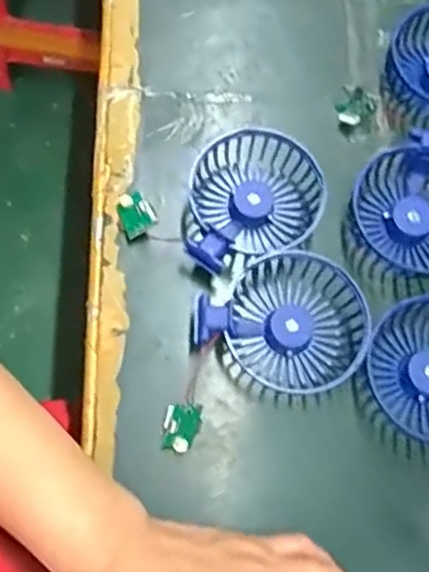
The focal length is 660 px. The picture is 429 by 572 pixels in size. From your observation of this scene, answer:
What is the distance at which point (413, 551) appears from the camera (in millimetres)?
402

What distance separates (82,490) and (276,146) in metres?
0.258

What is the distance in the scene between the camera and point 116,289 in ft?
1.441

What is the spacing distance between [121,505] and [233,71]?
1.046ft

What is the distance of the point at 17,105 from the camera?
1.218 m

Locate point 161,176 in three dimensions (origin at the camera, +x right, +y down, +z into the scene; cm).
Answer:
(-3.9, -7.9, 46.7)

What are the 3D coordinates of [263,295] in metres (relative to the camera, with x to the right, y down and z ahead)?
(0.031, 0.005, 0.445)

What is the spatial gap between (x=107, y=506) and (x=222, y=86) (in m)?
0.307

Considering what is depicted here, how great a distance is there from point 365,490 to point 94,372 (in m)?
0.184

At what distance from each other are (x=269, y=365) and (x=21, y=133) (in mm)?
937

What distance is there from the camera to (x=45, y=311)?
1133 millimetres

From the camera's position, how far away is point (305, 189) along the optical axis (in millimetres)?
459

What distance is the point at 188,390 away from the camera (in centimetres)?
43.0

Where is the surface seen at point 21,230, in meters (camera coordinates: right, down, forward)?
(-0.348, -0.100, 1.148)

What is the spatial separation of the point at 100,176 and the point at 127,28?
126mm

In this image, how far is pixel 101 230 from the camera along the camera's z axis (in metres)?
0.451

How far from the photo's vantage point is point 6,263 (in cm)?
113.4

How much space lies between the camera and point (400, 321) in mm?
442
